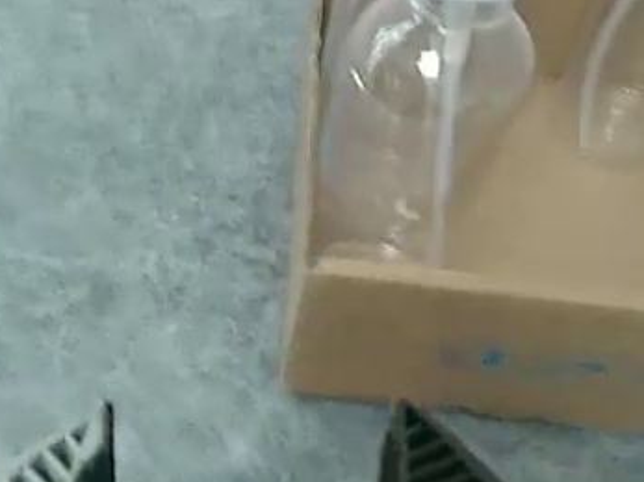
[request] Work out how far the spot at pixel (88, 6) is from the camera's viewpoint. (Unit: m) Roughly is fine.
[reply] 0.35 metres
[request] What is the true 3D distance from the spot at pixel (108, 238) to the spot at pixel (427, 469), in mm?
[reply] 184 millimetres
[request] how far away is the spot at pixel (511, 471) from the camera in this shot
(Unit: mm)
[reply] 223 millimetres
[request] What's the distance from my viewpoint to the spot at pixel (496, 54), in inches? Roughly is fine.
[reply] 7 inches
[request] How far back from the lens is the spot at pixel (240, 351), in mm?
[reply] 239 millimetres
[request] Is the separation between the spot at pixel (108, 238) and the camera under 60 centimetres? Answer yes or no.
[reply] yes
